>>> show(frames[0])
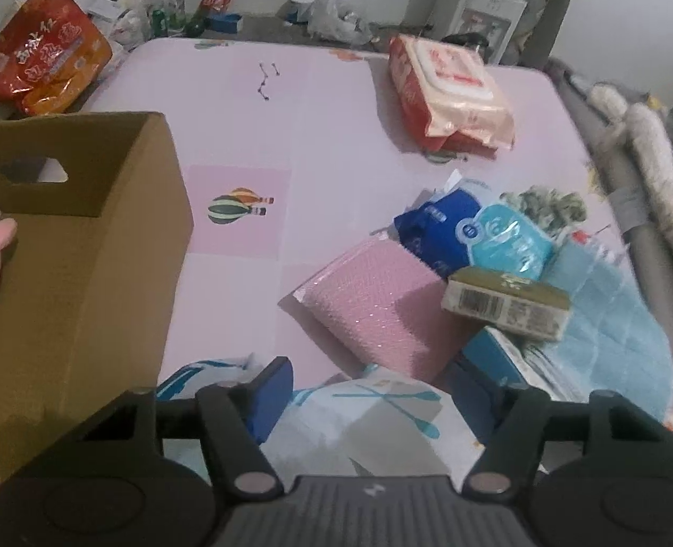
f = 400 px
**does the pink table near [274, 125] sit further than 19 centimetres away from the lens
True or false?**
true

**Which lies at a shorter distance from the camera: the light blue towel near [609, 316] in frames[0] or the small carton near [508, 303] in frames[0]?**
small carton

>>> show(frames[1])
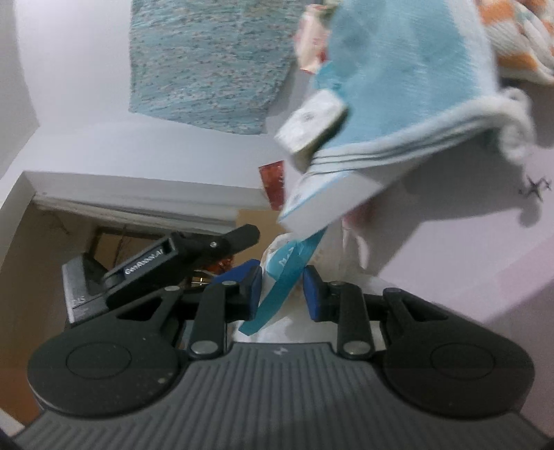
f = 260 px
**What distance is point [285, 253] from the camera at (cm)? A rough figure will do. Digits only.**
13

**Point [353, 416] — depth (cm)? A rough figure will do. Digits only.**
4

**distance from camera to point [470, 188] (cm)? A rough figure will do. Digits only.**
10

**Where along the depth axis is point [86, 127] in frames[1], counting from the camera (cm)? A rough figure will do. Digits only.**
159

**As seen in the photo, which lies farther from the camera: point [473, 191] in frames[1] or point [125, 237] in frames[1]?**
point [125, 237] in frames[1]

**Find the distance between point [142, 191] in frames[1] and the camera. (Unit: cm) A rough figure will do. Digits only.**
152

